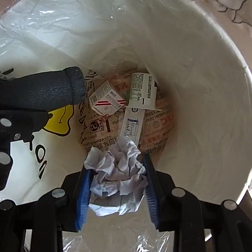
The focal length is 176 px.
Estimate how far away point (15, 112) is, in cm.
9.9
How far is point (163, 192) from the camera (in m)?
0.080
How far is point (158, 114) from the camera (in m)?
0.358
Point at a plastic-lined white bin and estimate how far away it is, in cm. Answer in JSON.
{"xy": [219, 50], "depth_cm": 8.8}
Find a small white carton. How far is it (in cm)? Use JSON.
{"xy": [107, 101], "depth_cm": 33.7}
